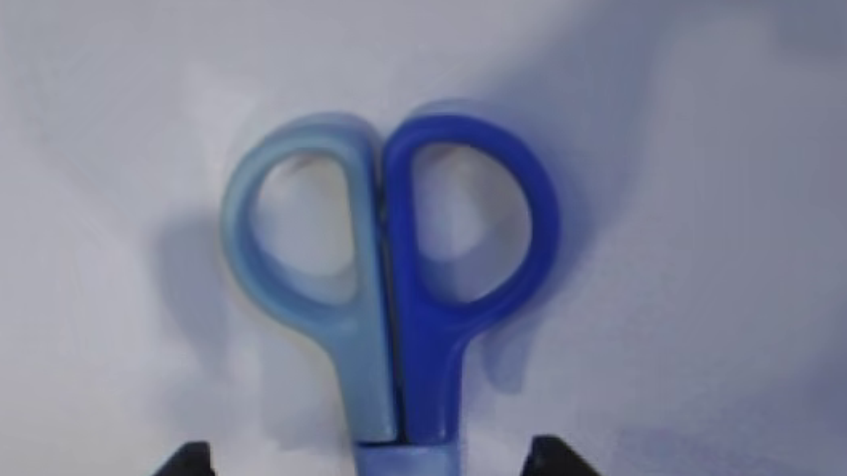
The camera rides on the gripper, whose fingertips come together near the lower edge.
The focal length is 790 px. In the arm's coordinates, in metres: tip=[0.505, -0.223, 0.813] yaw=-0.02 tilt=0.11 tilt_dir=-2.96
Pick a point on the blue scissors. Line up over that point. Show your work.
Blue scissors: pixel (393, 342)
Going straight down, the gripper lands at: (370, 408)
Gap right in the picture: about 0.004 m
Gap up in the picture: about 0.011 m
Picture right, in the arm's axes = (cos(yaw), sin(yaw)) = (cos(-0.02), sin(-0.02)) = (1.000, -0.020)
Picture up, in the arm's axes = (-sin(yaw), cos(yaw)) = (0.020, 1.000)
Move = gap right * picture right + gap up * picture up = 0.004 * (1.000, -0.020) + 0.011 * (0.020, 1.000) = (0.004, 0.011) m
Goal = tip + move = (0.505, -0.223) + (0.004, 0.011) = (0.509, -0.212) m
Length of the move = sqrt(0.004^2 + 0.011^2) = 0.012 m
Lined up before moving (within 0.02 m)? 0.012 < 0.02, so yes
